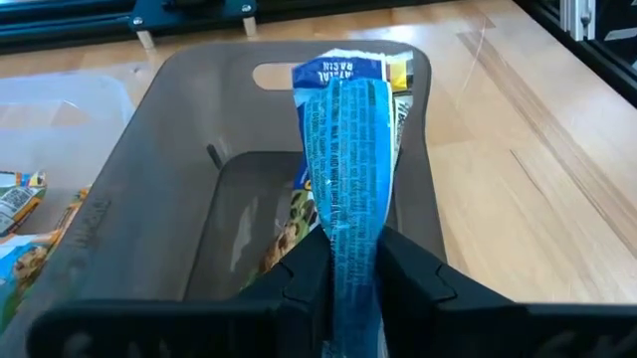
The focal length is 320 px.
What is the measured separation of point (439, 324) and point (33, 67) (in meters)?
0.433

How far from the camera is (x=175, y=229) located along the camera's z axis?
0.165 metres

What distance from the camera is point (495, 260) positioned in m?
0.179

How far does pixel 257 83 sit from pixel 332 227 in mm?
137

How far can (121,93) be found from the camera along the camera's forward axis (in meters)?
0.288

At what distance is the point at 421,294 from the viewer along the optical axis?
63 mm

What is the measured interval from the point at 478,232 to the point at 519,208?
0.033m

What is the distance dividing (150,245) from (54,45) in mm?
330

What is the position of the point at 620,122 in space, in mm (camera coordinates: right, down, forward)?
(221, -44, 236)

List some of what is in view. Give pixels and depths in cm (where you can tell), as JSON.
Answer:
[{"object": "blue granola bar", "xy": [342, 149]}, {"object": "dark grey bin", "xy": [149, 149], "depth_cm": 14.6}]

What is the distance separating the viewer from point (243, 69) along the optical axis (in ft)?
0.608

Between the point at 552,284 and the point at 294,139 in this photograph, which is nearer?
the point at 552,284

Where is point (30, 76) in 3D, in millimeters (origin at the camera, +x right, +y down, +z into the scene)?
(-286, -105, 314)

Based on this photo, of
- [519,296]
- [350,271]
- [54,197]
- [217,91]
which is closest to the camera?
[350,271]

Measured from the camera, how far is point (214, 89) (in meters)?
0.189

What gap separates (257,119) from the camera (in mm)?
212

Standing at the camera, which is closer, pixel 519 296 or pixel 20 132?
pixel 519 296

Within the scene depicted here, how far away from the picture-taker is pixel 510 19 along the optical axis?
1.084 feet
